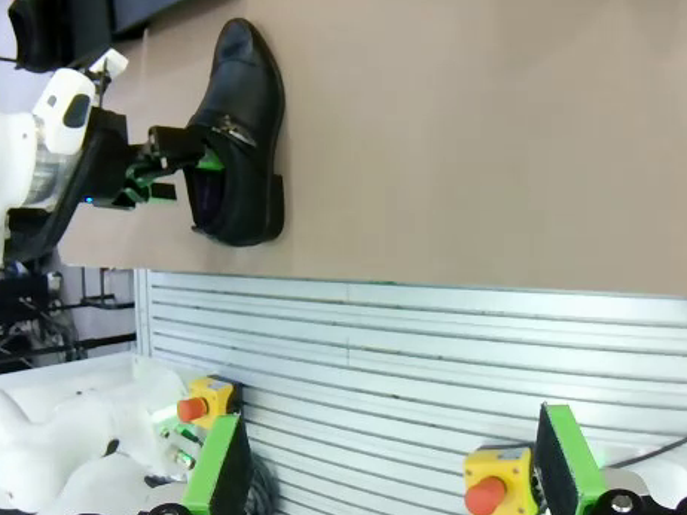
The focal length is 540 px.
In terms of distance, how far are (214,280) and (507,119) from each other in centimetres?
59.3

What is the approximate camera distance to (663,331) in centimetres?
49.3

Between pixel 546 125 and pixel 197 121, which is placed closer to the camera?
pixel 546 125

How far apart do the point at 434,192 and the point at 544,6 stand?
0.202 metres

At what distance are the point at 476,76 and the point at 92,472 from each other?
3.735ft

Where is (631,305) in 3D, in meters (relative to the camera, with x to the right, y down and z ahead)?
(0.303, 0.051, 0.514)

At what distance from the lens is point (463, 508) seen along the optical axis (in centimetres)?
64.3

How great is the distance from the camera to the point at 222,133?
54.7 centimetres

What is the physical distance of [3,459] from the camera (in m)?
0.620

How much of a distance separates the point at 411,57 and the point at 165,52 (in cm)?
41.4

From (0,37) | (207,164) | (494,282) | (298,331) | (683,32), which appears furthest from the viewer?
(0,37)

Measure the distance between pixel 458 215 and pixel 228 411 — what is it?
547 millimetres

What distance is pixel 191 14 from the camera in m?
0.694

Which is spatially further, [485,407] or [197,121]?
[485,407]

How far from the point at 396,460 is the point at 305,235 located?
1.117 feet

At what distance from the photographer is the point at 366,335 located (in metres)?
0.718

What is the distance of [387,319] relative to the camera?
697mm

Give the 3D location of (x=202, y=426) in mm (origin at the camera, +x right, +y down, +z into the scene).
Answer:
(-232, 273, 834)

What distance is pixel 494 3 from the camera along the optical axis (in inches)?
17.64

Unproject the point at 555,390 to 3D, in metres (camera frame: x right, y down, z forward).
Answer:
(0.239, 0.151, 0.568)

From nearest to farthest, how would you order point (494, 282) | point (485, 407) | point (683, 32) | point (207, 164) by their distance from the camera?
point (683, 32) → point (494, 282) → point (207, 164) → point (485, 407)

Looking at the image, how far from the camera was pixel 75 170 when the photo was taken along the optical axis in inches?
17.88

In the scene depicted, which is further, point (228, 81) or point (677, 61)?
point (228, 81)
